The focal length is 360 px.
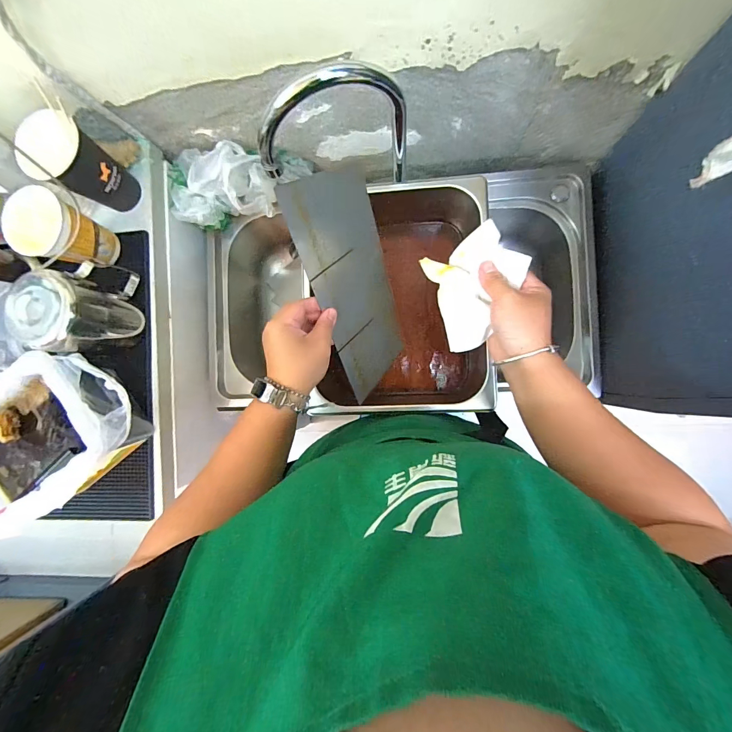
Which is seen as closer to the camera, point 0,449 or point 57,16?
point 57,16

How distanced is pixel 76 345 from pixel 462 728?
57.2 centimetres

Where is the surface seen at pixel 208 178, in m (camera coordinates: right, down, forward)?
(-0.255, -0.303, 0.580)

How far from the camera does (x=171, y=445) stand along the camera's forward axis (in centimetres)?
58.2

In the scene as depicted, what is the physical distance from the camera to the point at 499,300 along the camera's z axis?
0.348 meters

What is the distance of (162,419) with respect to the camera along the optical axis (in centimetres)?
57.0

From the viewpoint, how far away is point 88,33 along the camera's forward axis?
1.332ft

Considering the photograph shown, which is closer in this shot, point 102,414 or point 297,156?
point 102,414

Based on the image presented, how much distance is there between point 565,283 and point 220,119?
2.048ft

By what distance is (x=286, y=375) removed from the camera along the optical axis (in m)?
0.365

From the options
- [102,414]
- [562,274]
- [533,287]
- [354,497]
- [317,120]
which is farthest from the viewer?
[562,274]

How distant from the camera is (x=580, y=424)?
32.1cm

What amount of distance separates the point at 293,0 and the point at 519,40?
0.267 metres

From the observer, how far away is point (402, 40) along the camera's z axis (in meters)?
0.430

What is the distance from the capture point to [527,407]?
35.6 centimetres

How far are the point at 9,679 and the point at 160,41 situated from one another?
58.5 centimetres

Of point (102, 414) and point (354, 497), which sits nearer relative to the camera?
point (354, 497)

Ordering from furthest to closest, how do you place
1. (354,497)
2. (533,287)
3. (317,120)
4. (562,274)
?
1. (562,274)
2. (317,120)
3. (533,287)
4. (354,497)

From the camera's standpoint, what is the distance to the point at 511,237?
67.9cm

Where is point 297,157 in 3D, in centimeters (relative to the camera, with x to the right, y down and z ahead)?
(-12.3, -37.0, 63.9)

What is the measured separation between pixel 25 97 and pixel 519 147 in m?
0.781

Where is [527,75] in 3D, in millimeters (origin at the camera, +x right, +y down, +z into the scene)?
(216, -389, 481)

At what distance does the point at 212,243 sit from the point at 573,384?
0.643m
